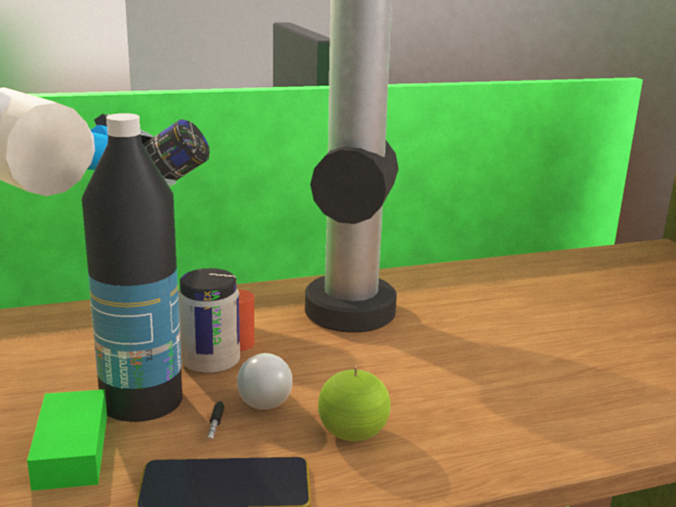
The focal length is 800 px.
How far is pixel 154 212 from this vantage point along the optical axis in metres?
0.764

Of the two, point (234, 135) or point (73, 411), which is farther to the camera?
point (234, 135)

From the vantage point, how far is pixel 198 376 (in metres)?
0.924

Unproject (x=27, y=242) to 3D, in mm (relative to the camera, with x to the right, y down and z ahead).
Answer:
(-467, -17, 1205)

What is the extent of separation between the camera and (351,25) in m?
0.920

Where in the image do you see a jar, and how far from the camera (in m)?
(209, 320), 0.898 m

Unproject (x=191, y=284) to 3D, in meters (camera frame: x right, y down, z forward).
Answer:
(-0.164, 0.035, 0.899)

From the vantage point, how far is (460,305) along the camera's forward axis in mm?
1127

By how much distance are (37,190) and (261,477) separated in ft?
1.160

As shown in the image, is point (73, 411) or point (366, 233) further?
point (366, 233)

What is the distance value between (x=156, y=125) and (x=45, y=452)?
60.7cm

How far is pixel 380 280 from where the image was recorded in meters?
1.113

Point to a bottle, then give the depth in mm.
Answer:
(133, 278), 776 mm

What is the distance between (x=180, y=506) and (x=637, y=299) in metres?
0.754

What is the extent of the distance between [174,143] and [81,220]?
10.66 inches

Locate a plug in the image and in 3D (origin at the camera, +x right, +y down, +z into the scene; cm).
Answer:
(215, 419), at (-12.6, 17.2, 82.9)

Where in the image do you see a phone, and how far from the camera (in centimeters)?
(226, 482), 73.5 centimeters

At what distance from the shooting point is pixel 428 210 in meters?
1.416

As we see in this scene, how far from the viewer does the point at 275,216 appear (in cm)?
132.4

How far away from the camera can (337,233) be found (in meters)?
1.019

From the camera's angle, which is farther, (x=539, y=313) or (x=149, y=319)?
(x=539, y=313)
